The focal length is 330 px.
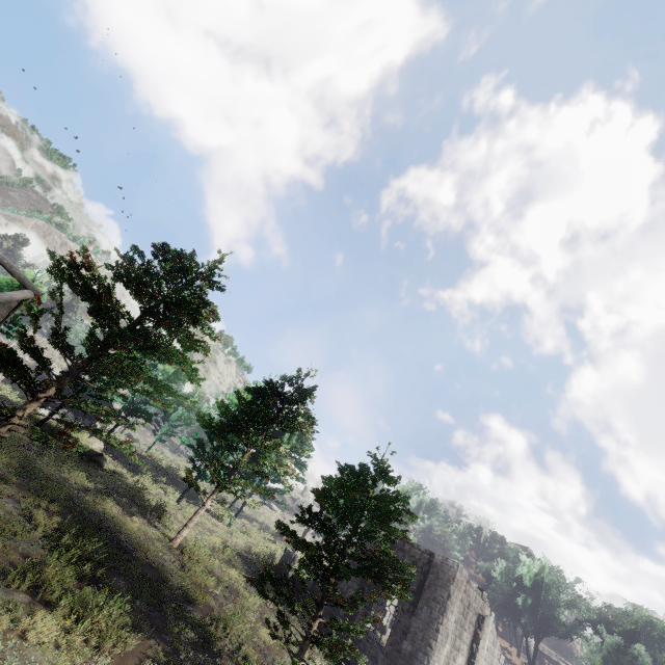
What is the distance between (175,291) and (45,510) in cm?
901

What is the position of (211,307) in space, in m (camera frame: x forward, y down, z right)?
(12.66, -0.97, -4.61)

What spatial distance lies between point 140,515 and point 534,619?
1976 inches

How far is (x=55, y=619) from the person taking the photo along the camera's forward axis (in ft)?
24.7

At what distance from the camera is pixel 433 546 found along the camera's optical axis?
202 ft

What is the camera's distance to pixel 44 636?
22.6ft

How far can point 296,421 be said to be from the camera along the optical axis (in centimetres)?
2080

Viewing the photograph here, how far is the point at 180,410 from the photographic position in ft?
131

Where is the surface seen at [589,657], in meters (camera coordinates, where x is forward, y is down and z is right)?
(29.75, 29.05, 23.01)

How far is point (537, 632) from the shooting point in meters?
41.3

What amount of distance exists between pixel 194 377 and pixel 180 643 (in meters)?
7.95

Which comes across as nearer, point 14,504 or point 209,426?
point 14,504

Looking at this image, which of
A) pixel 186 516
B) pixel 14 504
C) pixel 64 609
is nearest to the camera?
pixel 64 609

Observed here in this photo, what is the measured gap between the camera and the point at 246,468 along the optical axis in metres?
17.9

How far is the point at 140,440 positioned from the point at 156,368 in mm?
42238

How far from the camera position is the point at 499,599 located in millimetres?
46781

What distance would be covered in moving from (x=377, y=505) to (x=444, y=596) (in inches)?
387

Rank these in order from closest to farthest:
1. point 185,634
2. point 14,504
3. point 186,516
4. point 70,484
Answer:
point 185,634 → point 14,504 → point 70,484 → point 186,516

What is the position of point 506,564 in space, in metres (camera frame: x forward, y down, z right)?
(61.50, 42.95, 32.19)

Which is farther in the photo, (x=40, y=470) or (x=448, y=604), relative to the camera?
(x=448, y=604)

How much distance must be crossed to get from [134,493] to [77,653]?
13.9 metres

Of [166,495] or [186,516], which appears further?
[166,495]

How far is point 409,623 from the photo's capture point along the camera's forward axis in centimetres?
1611
